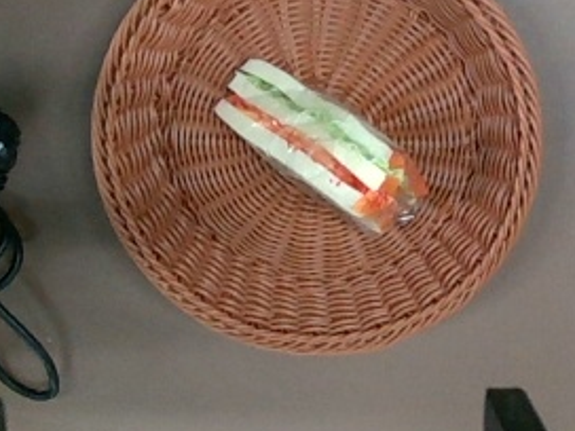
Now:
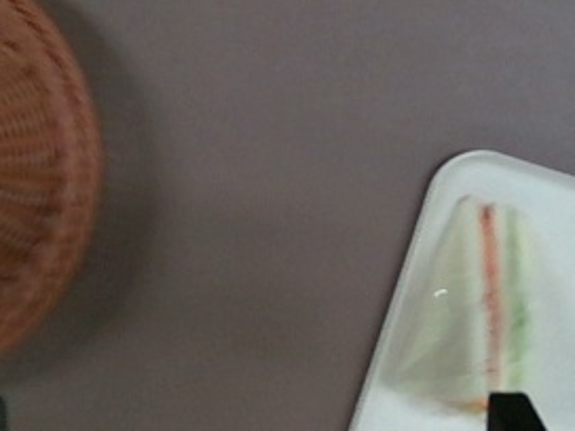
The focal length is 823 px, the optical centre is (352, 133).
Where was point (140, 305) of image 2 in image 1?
[571, 212]
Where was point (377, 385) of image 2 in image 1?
out of view
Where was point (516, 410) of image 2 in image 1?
on the gripper
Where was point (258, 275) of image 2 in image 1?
out of view
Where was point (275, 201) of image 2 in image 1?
out of view
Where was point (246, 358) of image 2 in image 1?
out of view
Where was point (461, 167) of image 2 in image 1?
out of view
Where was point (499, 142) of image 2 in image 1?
out of view
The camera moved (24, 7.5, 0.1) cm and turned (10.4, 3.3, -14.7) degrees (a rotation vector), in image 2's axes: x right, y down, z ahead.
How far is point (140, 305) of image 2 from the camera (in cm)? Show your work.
Match in image 1: (571, 212)
Lens distortion: small
Corrected for the turn = (571, 212) rotated by (-10.4, -3.3, 14.7) degrees = (482, 413)
Disparity in x = 482 - 140 = 342 px
Pixels from centre = 482 - 352 = 130 px
Depth = (focal length × move right - pixels from centre × move ahead) / disparity = (823 × 24 - 130 × 0.1) / 342 = (19752 - 13) / 342 = 19739 / 342 = 57.7 cm
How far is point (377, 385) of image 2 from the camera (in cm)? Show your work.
Match in image 1: out of view, so can't triangulate
Estimated depth ≈ 57.1 cm
